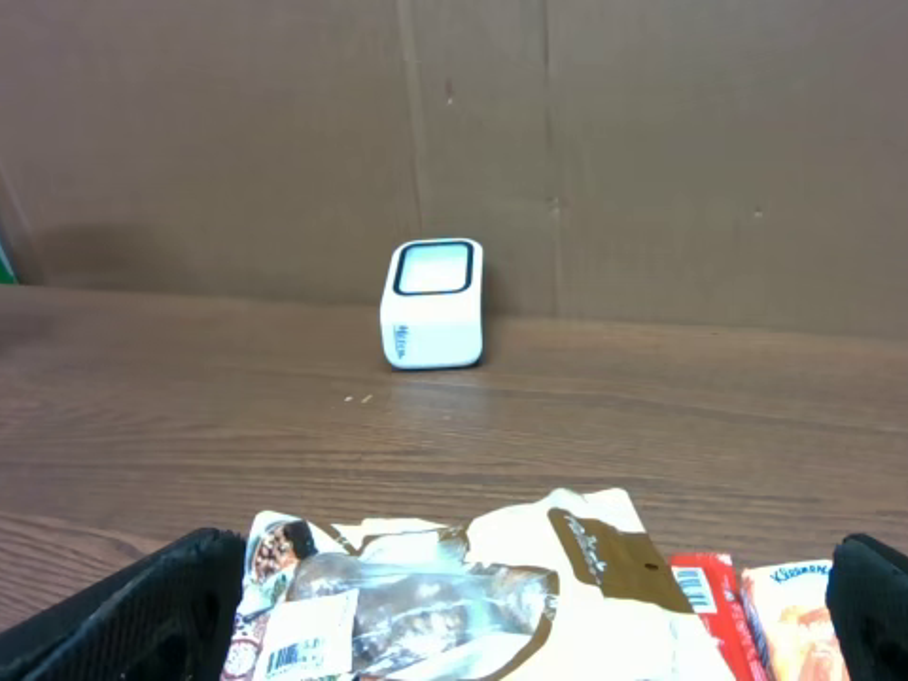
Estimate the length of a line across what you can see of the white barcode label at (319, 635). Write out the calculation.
Actual size: about 3.8 cm
Edges: (265, 635), (350, 635)
Apparent size = 350 - 265 = 85 px
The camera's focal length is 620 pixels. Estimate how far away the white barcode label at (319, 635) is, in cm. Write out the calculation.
Distance = focal length * actual size / apparent size = 620 * 3.8 / 85 = 27.7 cm
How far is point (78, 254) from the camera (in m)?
0.839
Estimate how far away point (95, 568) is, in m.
0.353
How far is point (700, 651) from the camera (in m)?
0.268
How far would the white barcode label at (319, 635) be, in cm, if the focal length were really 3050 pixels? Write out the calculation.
Distance = focal length * actual size / apparent size = 3050 * 3.8 / 85 = 136.4 cm
